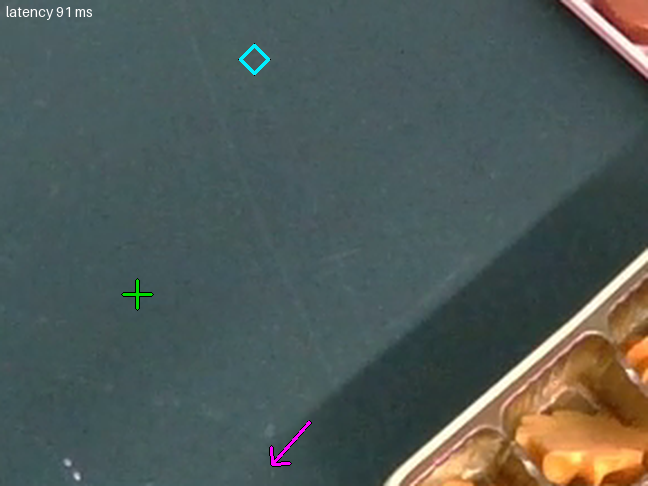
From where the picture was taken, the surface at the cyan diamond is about 15.1 inches away.
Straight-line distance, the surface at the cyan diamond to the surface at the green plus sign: 4.1 inches.
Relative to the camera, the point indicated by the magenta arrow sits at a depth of 13.0 inches.
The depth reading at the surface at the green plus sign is 13.9 inches.
